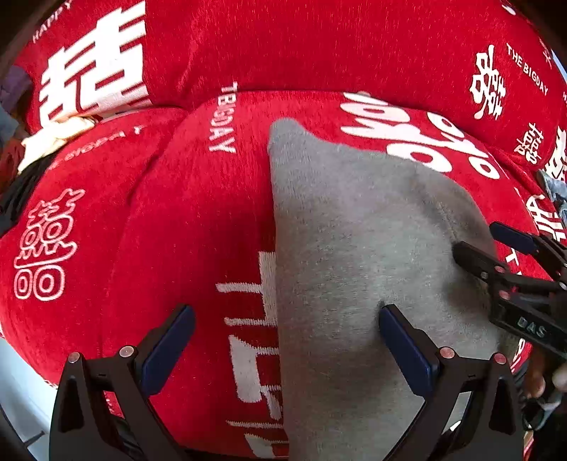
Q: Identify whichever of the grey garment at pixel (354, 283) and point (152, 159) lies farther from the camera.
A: That's point (152, 159).
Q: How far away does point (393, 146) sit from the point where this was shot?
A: Looks like 25.5 cm.
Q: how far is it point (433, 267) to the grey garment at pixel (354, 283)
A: Looks like 6.5 cm.
